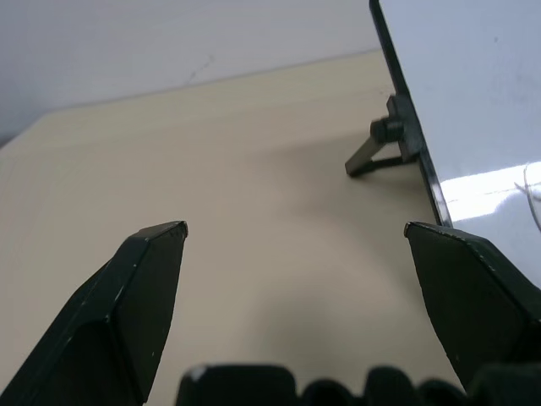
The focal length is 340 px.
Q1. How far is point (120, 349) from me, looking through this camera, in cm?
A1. 6.2 cm

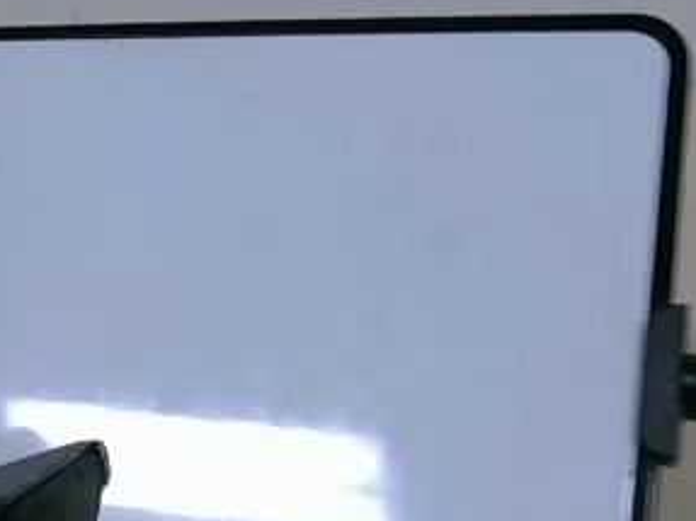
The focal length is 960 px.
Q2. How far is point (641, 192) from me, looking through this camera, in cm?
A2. 22.7 cm

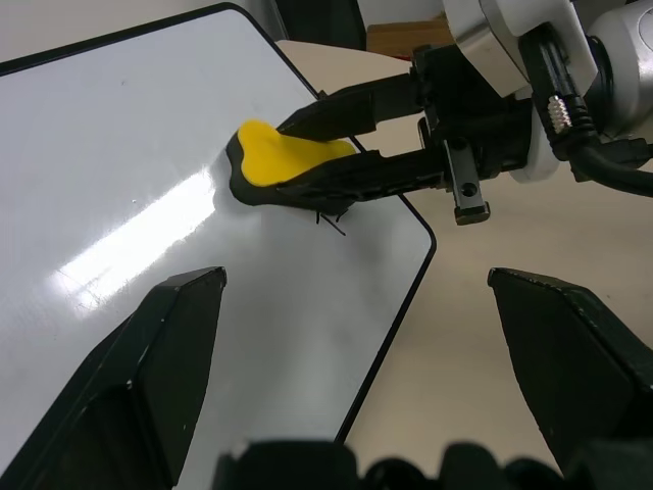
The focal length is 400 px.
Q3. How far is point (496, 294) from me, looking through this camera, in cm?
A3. 10.4 cm

